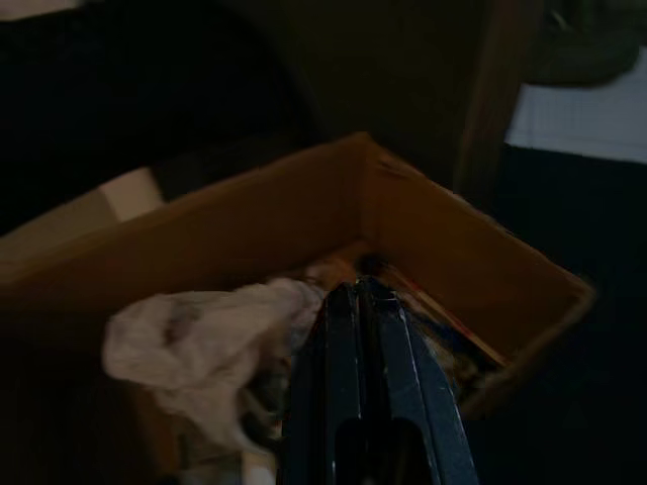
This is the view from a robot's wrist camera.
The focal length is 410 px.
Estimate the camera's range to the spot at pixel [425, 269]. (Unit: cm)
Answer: 52.5
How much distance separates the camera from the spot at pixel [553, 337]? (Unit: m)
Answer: 0.333
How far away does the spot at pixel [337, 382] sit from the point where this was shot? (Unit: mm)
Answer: 73
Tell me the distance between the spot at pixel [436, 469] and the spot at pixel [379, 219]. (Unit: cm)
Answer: 50.4
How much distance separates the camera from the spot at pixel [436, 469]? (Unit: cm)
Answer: 6.5
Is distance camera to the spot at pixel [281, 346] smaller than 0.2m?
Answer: Nope.
